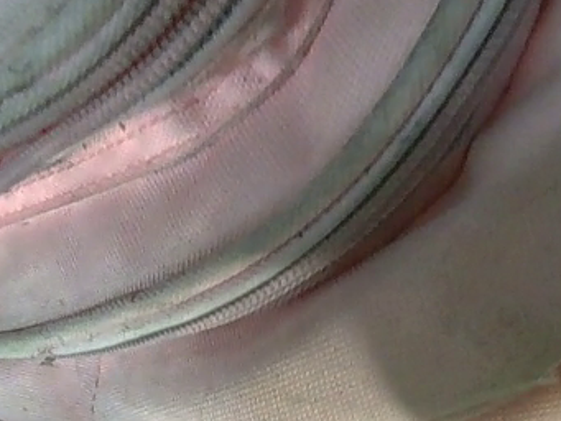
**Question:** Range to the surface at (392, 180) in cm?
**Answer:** 9.0 cm

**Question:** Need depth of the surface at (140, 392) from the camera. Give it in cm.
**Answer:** 12.4 cm

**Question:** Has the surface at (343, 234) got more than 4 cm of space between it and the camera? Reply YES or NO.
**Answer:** YES

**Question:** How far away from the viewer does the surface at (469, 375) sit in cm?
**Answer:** 9.2 cm

